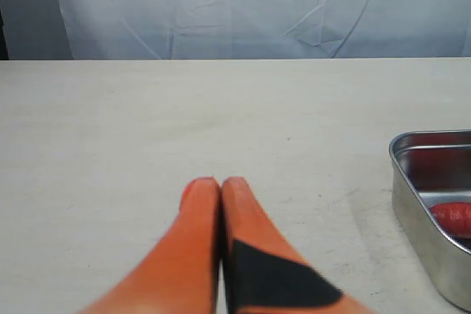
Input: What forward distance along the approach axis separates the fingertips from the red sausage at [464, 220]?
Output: The red sausage at [464, 220] lies ahead of the gripper tips, along the gripper axis, by 0.189 metres.
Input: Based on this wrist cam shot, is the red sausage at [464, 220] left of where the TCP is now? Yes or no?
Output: No
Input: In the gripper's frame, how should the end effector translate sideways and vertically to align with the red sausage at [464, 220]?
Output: To center the red sausage at [464, 220] on the tool axis, the gripper moves 0.199 metres right and 0.142 metres down.
